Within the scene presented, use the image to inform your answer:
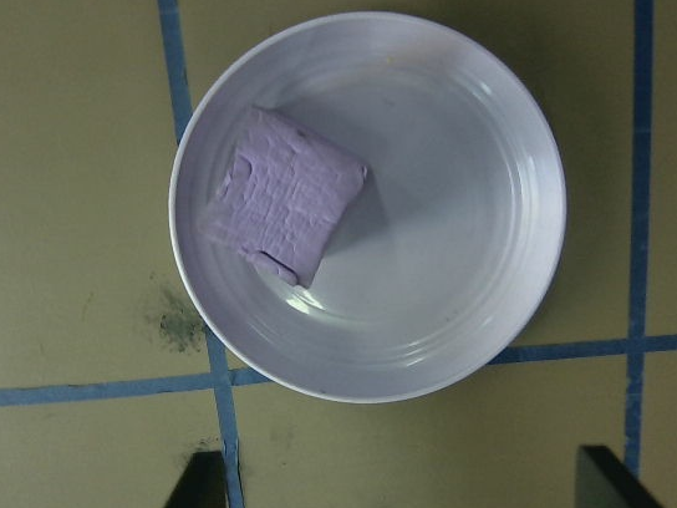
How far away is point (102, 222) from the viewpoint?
1.052 ft

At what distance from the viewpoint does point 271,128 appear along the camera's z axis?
0.892ft

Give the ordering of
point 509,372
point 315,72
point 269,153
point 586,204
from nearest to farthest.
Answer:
point 269,153 → point 315,72 → point 586,204 → point 509,372

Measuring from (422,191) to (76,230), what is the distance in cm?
19.2

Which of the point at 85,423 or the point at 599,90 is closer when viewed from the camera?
the point at 599,90

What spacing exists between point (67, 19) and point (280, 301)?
18.4 centimetres

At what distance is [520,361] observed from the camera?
1.092ft

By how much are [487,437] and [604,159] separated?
0.571 ft

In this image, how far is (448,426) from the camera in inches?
13.50

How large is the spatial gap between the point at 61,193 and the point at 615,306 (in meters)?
0.32

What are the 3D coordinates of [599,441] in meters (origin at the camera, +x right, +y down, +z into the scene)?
(0.157, 0.113, 0.343)

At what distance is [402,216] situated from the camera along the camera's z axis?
31.4 cm

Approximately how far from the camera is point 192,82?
11.94 inches

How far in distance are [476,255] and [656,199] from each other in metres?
0.10

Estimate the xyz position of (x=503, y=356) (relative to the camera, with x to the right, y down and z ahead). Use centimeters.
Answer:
(9.6, 6.0, 33.2)

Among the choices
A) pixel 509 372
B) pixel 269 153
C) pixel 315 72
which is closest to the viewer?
pixel 269 153

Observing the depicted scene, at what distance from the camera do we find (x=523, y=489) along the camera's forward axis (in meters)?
0.35

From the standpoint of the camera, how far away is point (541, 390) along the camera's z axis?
1.104ft

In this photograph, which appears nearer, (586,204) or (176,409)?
(586,204)

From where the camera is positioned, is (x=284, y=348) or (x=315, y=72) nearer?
(x=315, y=72)

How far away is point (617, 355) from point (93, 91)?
0.33 metres

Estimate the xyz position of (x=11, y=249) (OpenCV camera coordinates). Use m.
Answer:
(-0.182, -0.002, 0.325)

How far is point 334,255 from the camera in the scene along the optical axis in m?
0.32
